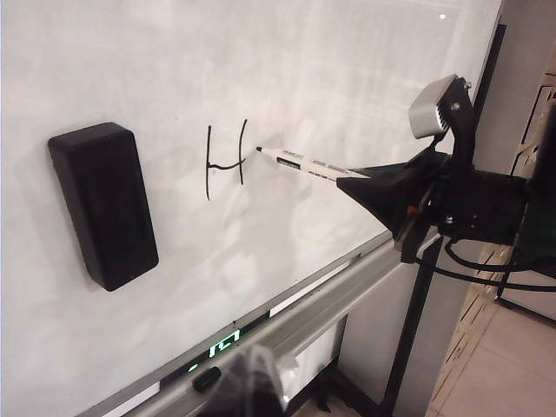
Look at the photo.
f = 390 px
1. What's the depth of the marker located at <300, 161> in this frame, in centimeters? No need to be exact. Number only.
41
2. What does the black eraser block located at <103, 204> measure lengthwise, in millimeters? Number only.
128
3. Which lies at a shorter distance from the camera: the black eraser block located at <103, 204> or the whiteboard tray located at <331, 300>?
black eraser block
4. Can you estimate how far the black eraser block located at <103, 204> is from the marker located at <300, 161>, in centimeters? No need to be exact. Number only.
20
